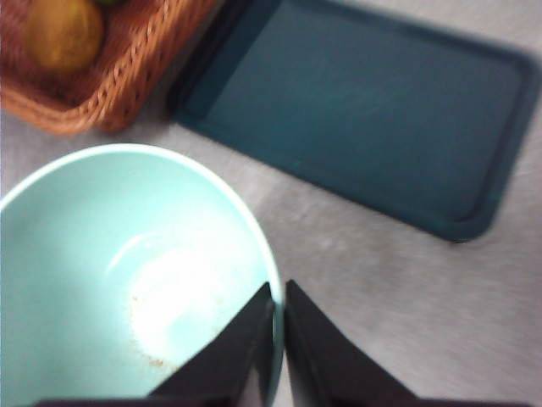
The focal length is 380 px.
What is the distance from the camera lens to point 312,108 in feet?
0.994

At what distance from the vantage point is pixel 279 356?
0.348 ft

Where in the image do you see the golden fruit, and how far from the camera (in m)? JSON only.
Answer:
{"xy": [63, 35], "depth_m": 0.303}

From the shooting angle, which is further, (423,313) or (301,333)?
(423,313)

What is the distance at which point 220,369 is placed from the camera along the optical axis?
74 mm

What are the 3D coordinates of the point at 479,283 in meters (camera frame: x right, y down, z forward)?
(0.130, 0.053, 0.248)

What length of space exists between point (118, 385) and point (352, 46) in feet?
0.944

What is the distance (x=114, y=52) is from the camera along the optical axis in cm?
34.3

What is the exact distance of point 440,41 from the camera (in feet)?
1.001

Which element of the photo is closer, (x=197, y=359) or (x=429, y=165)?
(x=197, y=359)

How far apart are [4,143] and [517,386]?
1.417ft

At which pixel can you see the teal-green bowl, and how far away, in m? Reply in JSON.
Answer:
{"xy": [128, 271], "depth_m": 0.173}

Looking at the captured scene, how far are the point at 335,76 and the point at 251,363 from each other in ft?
0.891

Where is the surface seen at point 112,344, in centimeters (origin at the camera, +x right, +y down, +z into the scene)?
(-7.2, 6.2, 16.8)

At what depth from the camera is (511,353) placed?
232mm

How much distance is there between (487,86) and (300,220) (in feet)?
0.565

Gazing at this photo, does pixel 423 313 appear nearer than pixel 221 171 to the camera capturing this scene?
Yes

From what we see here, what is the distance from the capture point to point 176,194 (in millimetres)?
153

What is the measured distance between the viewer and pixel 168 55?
1.041ft
